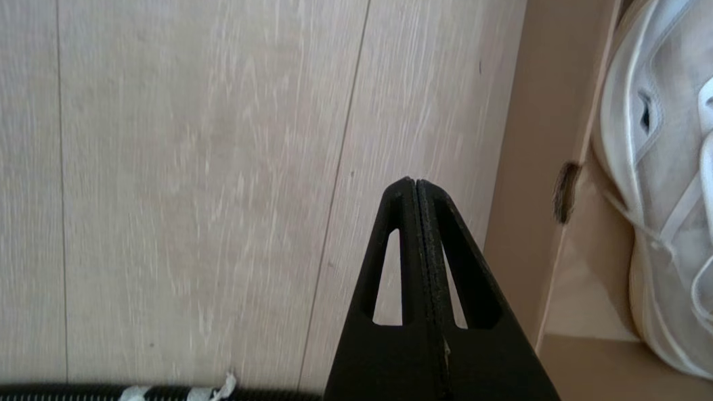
How far is the point at (121, 197) away from the point at (150, 199) in centimetres? A rough figure will do. 2
How far is the point at (433, 25) away from the point at (461, 74) in centimetres? A rough figure will do. 4
How far is the point at (408, 65) away from the point at (17, 40) in centimetres? A rough figure will do. 27
Which lies at the greater depth: the point at (17, 40) or the point at (252, 346)? point at (252, 346)
